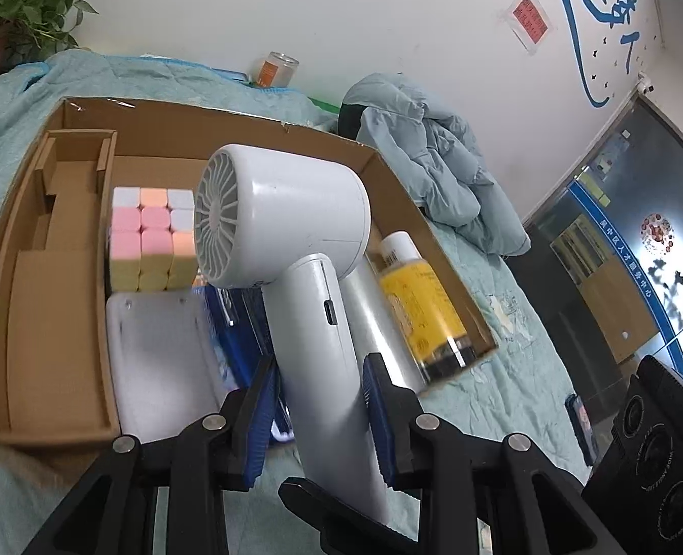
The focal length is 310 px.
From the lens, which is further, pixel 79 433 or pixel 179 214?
pixel 179 214

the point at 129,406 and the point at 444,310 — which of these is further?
the point at 444,310

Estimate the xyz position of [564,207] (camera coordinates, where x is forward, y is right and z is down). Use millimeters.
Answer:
(2311, 2075, -645)

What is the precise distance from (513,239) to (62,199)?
832mm

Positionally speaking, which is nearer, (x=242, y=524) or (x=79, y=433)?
(x=79, y=433)

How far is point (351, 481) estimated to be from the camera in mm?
91

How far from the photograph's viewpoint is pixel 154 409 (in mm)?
149

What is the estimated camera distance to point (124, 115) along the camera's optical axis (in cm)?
28.2

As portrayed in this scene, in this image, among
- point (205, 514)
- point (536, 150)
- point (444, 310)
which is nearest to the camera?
point (205, 514)

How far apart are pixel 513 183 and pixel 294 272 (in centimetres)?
235.1

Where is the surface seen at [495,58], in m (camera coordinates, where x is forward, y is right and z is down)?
(0.996, 0.694, -0.958)

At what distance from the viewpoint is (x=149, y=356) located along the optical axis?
16.6cm

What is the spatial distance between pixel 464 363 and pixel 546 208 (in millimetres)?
2881

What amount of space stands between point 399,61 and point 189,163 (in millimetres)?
900

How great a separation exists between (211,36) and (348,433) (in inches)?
36.59

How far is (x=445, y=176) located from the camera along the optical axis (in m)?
0.623

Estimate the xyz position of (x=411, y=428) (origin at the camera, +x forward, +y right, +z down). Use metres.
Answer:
(0.074, 0.019, 0.039)

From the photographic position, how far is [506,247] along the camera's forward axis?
706 mm

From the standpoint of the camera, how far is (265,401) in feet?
0.293

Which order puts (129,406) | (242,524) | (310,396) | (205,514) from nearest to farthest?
(205,514)
(310,396)
(129,406)
(242,524)

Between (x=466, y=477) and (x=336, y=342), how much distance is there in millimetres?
61

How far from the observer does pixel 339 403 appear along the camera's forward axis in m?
0.098

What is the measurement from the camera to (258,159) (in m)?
0.096
